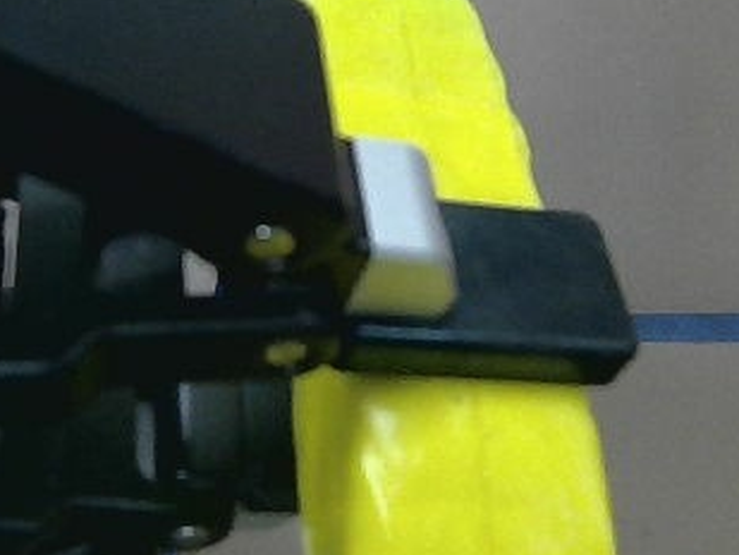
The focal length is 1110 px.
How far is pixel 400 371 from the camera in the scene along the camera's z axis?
0.478 ft

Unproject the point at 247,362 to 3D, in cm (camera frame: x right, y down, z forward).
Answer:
(-1.6, 1.1, 14.2)

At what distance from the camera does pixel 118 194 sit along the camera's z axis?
121 millimetres

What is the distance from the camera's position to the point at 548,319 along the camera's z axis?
147 mm

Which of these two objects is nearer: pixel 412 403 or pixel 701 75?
pixel 412 403

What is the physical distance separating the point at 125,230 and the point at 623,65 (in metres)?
0.32

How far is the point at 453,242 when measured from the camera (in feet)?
0.49

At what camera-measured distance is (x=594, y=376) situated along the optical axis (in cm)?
15.0

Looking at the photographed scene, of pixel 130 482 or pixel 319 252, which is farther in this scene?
pixel 130 482

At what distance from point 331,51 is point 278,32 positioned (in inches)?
1.38

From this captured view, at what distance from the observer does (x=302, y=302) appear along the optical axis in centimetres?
13.8

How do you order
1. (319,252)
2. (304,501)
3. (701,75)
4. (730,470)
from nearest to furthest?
(319,252), (304,501), (730,470), (701,75)

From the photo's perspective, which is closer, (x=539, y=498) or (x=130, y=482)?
(x=539, y=498)

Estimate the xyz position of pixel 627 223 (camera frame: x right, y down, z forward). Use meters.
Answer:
(0.092, -0.019, 0.398)

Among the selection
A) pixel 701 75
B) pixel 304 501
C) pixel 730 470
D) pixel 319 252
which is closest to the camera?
pixel 319 252

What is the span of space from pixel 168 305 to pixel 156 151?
1.04 inches

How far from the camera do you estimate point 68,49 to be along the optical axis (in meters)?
0.11

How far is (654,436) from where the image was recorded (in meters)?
0.37

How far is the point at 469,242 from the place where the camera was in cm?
15.1

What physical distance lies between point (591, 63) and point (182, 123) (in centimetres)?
33.3

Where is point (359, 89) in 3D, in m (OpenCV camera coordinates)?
(-0.001, -0.028, 0.166)

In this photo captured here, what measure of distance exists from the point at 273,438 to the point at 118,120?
0.08 meters

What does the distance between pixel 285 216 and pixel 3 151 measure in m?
0.03
